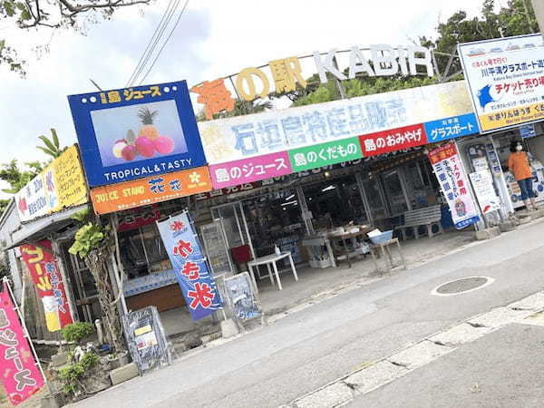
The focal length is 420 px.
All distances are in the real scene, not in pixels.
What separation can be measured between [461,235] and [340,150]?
208 inches

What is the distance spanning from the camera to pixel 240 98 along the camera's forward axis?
1007cm

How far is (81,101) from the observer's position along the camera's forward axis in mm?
8156

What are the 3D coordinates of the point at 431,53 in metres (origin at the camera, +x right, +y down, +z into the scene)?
(4.91, -4.63, 12.80)

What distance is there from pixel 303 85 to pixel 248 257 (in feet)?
18.7

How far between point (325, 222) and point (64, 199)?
34.5 feet

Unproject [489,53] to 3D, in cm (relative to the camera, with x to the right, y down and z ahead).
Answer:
(641, -446, 1227)

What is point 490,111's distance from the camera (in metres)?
12.2

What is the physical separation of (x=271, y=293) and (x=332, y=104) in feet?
17.6

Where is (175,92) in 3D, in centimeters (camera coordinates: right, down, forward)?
(-207, -239, 892)

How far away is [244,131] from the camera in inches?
383

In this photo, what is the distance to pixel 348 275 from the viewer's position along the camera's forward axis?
37.2 feet

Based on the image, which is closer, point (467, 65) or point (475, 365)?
point (475, 365)

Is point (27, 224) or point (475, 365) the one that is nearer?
point (475, 365)

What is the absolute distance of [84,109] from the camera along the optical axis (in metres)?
8.18

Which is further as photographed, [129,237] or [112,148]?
[129,237]

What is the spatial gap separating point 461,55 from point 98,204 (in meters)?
10.4

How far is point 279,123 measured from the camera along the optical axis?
10055 mm

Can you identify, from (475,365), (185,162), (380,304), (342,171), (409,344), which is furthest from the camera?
(342,171)

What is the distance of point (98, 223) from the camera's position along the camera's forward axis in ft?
27.8

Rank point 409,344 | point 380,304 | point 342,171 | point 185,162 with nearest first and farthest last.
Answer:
1. point 409,344
2. point 380,304
3. point 185,162
4. point 342,171

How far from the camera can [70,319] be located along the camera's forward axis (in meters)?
11.5

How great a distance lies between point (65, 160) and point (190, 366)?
5018mm
